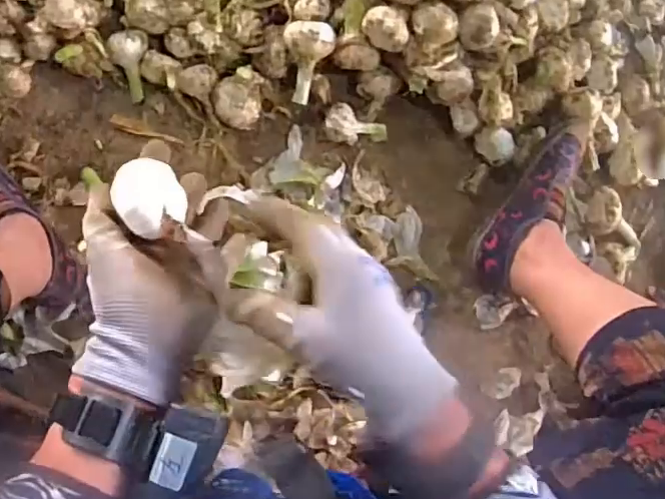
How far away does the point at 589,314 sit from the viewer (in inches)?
22.16

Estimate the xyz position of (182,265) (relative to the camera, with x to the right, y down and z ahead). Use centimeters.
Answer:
(-10.0, 1.1, 40.3)

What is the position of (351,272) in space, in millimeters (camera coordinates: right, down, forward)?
(11, 13, 345)

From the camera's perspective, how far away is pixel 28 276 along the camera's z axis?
1.899ft

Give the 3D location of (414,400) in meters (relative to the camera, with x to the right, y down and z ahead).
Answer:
(0.051, 0.085, 0.345)

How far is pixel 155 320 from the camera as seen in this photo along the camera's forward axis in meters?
0.354

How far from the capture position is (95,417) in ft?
1.054

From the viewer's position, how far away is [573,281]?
1.974ft

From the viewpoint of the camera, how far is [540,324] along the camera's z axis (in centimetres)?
77.7

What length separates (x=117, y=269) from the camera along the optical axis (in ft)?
1.168

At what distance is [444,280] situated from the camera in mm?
759

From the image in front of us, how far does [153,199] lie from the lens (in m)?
0.364
